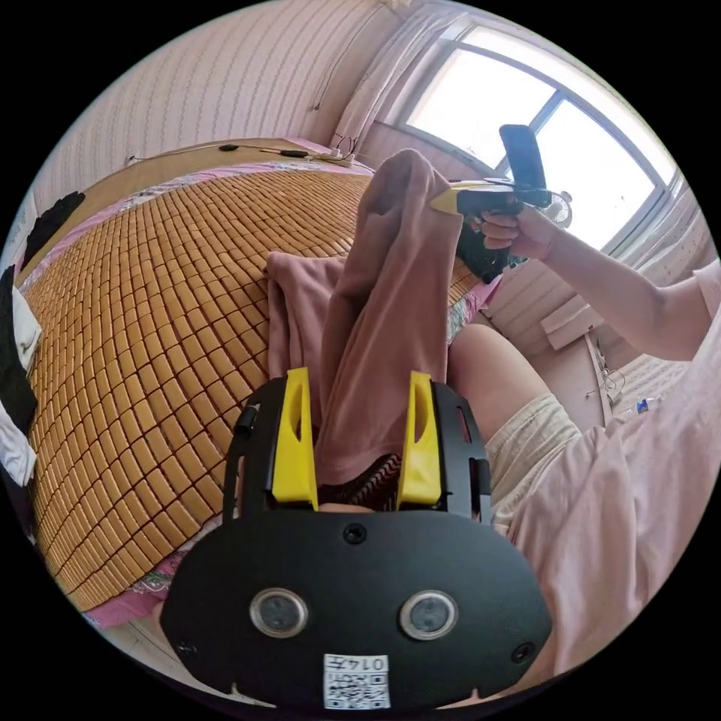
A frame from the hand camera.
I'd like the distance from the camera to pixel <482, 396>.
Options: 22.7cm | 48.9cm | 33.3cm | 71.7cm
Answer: 33.3cm
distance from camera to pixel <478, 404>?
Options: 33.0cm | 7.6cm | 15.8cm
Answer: 33.0cm
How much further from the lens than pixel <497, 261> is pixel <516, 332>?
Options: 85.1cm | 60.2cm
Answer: 85.1cm
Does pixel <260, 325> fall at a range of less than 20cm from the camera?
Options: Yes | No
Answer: No
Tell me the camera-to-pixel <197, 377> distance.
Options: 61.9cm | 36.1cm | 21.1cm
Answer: 21.1cm
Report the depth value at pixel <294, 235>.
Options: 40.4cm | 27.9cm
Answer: 40.4cm
